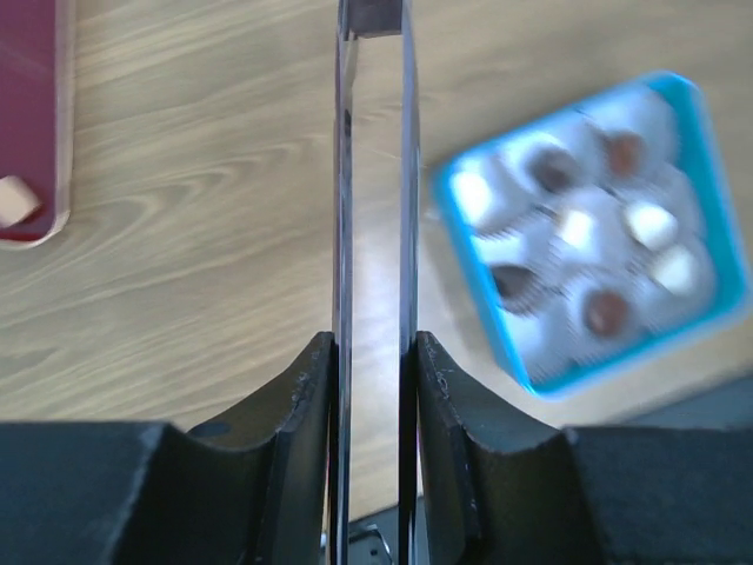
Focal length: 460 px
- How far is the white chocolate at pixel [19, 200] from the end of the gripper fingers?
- Around 31.3cm.
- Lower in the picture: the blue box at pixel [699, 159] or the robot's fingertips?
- The robot's fingertips.
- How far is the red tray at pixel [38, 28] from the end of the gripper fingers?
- Around 34.8cm.
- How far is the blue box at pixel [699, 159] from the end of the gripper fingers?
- Around 31.6cm.
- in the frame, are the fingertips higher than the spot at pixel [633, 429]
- Yes.
